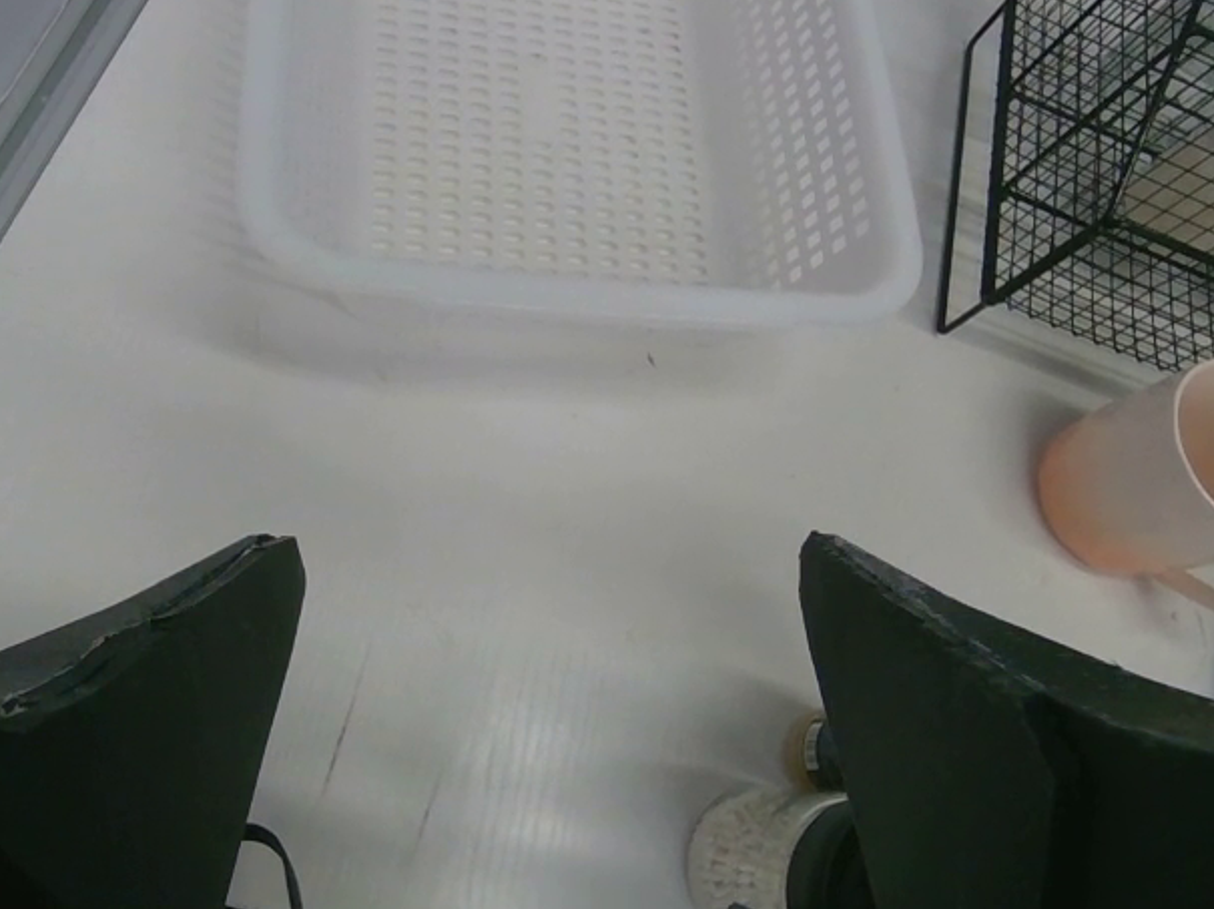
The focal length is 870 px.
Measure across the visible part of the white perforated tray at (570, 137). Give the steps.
Real size ≈ 26.4 cm
Edge pixels: (243, 142), (899, 142)
Size in the image = 899 - 243 = 656 px
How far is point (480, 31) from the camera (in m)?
0.468
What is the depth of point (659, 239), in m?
0.448
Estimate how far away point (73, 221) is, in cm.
38.8
